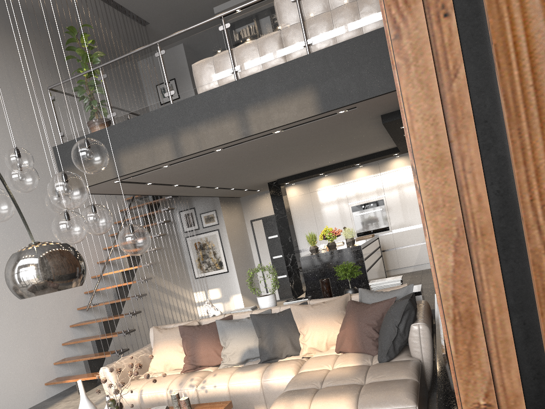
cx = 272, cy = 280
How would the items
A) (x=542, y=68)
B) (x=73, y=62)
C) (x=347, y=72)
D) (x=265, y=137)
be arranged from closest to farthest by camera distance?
(x=542, y=68), (x=347, y=72), (x=265, y=137), (x=73, y=62)

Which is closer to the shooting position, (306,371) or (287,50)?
(306,371)

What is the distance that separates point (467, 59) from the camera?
21.9 inches

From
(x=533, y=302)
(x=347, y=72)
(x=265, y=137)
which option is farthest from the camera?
(x=265, y=137)

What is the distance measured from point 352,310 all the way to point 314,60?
2.57m

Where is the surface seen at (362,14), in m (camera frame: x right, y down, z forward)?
(0.88, -2.62, 4.58)

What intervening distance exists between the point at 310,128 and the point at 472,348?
5138 millimetres

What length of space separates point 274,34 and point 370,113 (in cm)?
135

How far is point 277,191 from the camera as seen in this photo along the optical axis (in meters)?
9.62

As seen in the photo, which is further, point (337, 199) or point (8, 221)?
point (337, 199)

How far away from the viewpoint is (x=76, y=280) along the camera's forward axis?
77.8 inches

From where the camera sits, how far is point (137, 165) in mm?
5560

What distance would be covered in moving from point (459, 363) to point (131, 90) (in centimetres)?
577

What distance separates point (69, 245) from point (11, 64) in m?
6.67

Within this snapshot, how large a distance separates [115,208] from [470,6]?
8.86 metres

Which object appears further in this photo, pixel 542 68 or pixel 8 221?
pixel 8 221

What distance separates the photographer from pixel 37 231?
22.8 feet

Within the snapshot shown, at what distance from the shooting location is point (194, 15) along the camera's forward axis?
29.1 ft

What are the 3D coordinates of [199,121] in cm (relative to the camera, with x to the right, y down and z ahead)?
(-81, -178, 522)

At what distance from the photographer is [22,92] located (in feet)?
23.5

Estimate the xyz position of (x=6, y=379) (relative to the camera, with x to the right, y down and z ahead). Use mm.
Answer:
(-3456, 1287, 6056)

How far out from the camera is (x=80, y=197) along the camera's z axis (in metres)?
2.87

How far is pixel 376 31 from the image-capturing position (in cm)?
449
